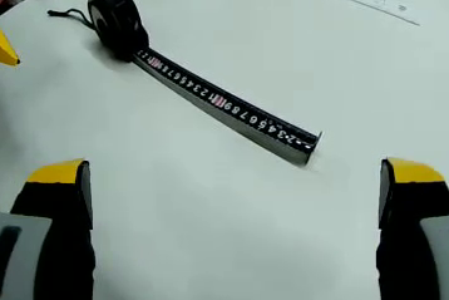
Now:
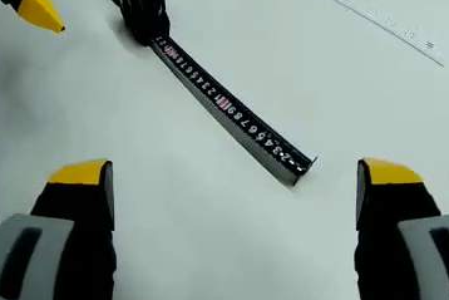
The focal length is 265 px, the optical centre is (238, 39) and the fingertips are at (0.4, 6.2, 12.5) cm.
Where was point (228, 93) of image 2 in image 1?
[222, 90]
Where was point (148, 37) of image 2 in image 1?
[129, 52]
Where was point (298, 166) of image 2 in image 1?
[305, 144]
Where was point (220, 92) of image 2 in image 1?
[212, 91]
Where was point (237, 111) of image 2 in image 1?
[234, 105]
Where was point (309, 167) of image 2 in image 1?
[316, 143]
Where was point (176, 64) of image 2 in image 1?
[162, 73]
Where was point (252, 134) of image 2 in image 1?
[254, 124]
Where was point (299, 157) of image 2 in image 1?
[304, 136]
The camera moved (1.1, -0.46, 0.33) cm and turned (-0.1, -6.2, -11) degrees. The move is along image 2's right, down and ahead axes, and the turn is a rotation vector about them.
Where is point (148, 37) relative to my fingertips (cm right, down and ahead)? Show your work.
In image 1: (129, 52)
Lens distortion: too large to triangulate
Depth by eye ≈ 31.9 cm
Right of the camera ≈ -11.3 cm
Down from the camera ≈ -0.3 cm
Offset = (right, down, depth) - fingertips = (-11.3, -0.3, 31.9) - (0.4, 6.2, 12.5) = (-11.7, -6.5, 19.4) cm
If I closed now, would that point be between the fingertips? no
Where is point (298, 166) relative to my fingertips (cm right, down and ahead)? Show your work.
In image 1: (305, 144)
Lens distortion: too large to triangulate
Depth by eye ≈ 19.7 cm
Right of the camera ≈ 4.9 cm
Down from the camera ≈ 10.5 cm
Offset = (right, down, depth) - fingertips = (4.9, 10.5, 19.7) - (0.4, 6.2, 12.5) = (4.5, 4.3, 7.2) cm
If I closed now, would that point be between the fingertips? no
